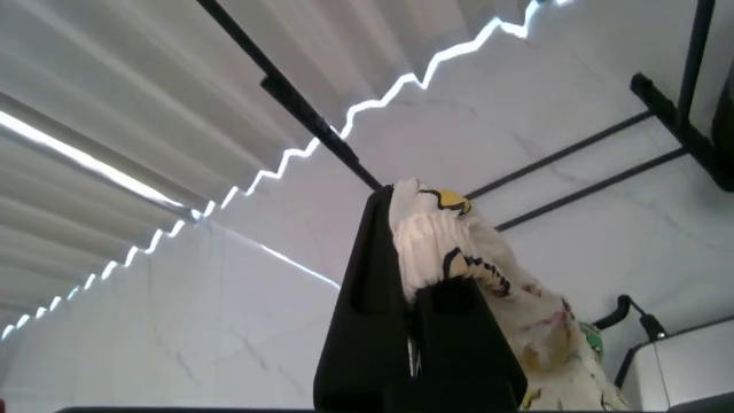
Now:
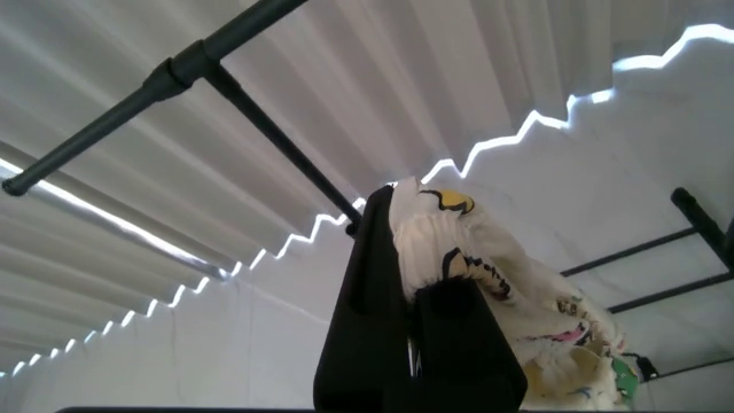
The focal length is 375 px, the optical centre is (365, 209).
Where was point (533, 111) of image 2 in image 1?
[495, 18]
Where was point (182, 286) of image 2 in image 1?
[159, 230]
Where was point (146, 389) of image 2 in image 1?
[127, 333]
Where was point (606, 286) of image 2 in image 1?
[562, 178]
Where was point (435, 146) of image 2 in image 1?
[395, 60]
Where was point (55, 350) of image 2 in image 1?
[41, 309]
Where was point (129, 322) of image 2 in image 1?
[109, 274]
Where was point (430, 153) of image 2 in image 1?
[391, 68]
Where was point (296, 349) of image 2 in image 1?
[267, 277]
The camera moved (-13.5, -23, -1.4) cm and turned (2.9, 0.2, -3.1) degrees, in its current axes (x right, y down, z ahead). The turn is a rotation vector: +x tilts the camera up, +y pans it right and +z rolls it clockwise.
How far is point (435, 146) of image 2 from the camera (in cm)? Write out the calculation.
Match in image 1: (395, 60)
Lens distortion: small
Corrected for the turn = (395, 60) rotated by (-2.9, -0.2, 3.1) degrees = (401, 83)
Parallax in y = 83 − 146 = -63 px
Pixels from centre = 83 − 209 = -126 px
Depth = (focal length × move down − pixels from centre × move ahead) / parallax = (375 × (-23) − (-126) × (-1.4)) / (-63) = (-8625 − 176.4) / (-63) = -8801.4 / (-63) = 139.7 cm
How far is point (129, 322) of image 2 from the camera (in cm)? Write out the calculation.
Match in image 1: (109, 274)
Lens distortion: small
Corrected for the turn = (109, 274) rotated by (-2.9, -0.2, 3.1) degrees = (101, 280)
Parallax in y = 280 − 322 = -42 px
Pixels from centre = 280 − 209 = 71 px
Depth = (focal length × move down − pixels from centre × move ahead) / parallax = (375 × (-23) − 71 × (-1.4)) / (-42) = (-8625 − (-99.4)) / (-42) = -8525.6 / (-42) = 203.0 cm
